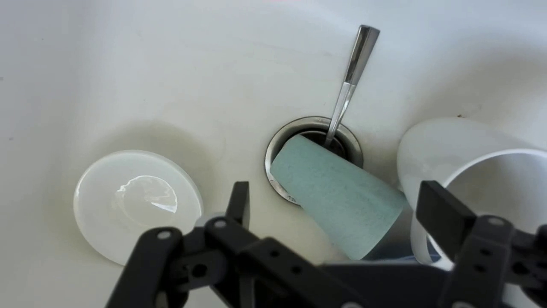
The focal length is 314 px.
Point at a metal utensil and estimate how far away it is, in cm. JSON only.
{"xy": [356, 64], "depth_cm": 32.4}
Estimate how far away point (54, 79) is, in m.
0.30
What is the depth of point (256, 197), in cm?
38.6
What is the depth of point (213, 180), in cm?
37.8
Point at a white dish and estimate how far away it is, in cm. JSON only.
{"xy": [136, 205], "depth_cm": 37.0}
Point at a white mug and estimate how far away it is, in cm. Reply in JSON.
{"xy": [436, 145], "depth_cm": 25.6}
